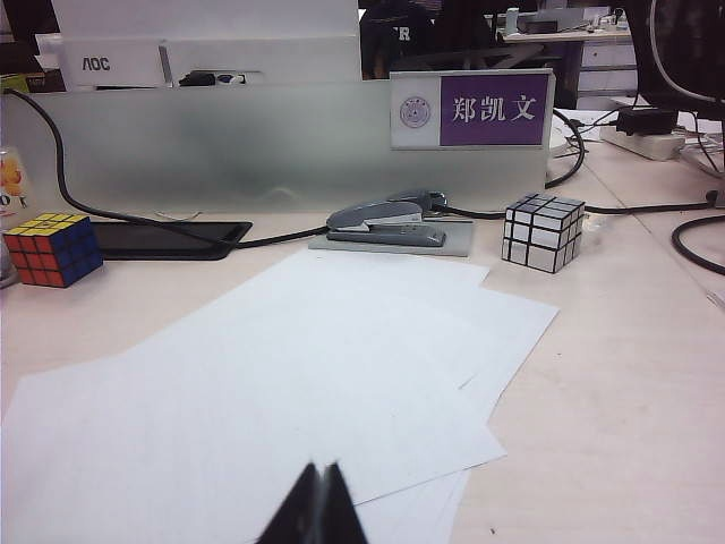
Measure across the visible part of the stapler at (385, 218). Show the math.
Physical span ≈ 5.0 cm
Edge pixels: (385, 244), (386, 199)
Span in pixels = √((386 - 385)² + (244 - 199)²) = 45 px
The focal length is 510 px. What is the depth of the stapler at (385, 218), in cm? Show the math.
Distance from the camera = focal length × physical span / span in pixels = 510 × 5.0 / 45 = 56.7 cm
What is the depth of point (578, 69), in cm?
358.3
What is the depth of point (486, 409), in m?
0.337
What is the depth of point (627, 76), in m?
3.553
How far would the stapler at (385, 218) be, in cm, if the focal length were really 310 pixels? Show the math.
Distance from the camera = focal length × physical span / span in pixels = 310 × 5.0 / 45 = 34.4 cm
